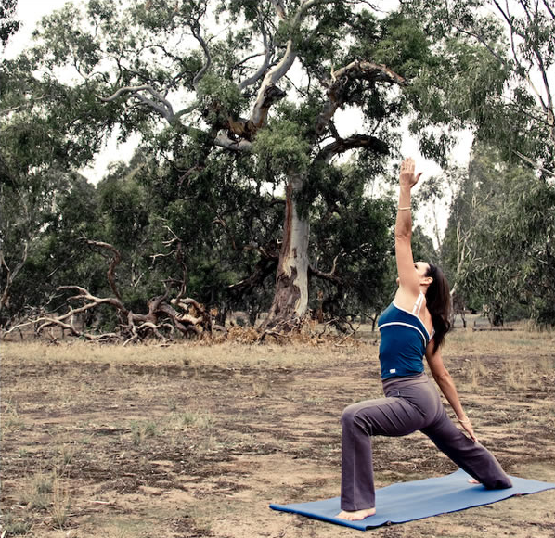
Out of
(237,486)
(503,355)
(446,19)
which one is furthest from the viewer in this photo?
(446,19)

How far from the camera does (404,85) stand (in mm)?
24032

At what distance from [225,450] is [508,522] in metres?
3.34

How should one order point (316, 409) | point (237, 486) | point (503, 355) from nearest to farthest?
point (237, 486)
point (316, 409)
point (503, 355)

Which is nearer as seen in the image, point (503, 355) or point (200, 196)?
point (503, 355)

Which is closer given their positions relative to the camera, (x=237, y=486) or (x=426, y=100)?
(x=237, y=486)

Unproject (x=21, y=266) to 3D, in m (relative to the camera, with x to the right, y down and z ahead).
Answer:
(-11.00, -0.10, 33.28)

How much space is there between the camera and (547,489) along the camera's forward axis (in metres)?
5.88

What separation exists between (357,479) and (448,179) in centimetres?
4247

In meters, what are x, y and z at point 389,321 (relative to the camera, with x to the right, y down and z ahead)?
(0.74, 0.35, 5.13)

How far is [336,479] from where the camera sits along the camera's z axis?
20.9ft

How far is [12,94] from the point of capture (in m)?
28.7

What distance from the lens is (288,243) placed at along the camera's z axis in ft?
88.0

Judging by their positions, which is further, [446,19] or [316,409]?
[446,19]

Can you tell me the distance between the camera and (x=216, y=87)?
80.9 feet

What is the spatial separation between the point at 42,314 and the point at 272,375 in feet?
44.2

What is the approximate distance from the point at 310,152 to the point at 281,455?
753 inches

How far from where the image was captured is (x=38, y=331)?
74.4 feet

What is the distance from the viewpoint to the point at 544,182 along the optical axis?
67.1 feet

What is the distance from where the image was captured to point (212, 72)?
1090 inches

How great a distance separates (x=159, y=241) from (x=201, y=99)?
5.88 metres

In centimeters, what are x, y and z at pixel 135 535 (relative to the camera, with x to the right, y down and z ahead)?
(-86, 162, 468)

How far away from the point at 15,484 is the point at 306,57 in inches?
859
